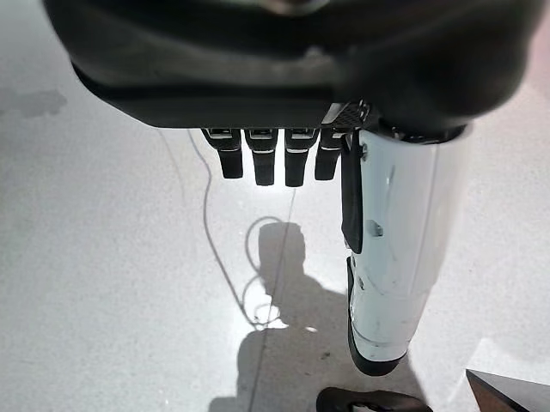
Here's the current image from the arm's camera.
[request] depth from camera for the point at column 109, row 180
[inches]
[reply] Approx. 23.0 inches.
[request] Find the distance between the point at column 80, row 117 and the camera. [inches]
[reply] Approx. 25.7 inches.
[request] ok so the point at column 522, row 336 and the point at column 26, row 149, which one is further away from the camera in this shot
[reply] The point at column 26, row 149.
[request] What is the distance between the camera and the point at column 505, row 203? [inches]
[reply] Approx. 20.2 inches.
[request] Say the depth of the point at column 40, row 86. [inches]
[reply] Approx. 27.5 inches.
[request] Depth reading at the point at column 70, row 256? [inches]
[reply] Approx. 20.9 inches.
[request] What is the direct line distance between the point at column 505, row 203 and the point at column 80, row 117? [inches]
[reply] Approx. 36.2 inches.
